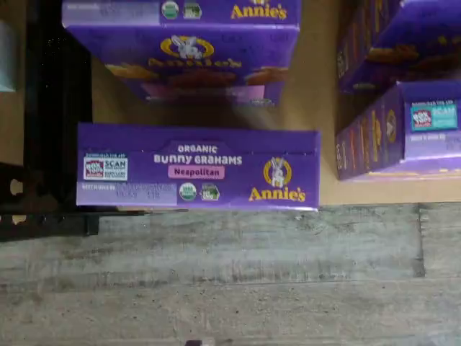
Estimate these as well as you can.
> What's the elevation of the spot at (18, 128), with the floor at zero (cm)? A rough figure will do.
Its height is 8 cm.
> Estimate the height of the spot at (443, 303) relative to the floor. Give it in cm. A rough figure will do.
It's 0 cm up.
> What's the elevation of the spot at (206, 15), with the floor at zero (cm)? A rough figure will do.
It's 28 cm up.
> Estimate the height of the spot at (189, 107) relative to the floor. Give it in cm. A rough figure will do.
Its height is 7 cm.
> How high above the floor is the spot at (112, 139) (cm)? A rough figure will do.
Its height is 28 cm.
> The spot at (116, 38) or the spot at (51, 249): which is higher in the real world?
It's the spot at (116, 38).
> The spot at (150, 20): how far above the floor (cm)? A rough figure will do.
Its height is 28 cm.
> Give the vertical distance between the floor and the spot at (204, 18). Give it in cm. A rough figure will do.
It's 28 cm up.
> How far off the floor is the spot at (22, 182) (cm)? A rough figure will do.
It's 20 cm up.
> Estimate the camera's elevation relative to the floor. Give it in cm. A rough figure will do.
It's 51 cm up.
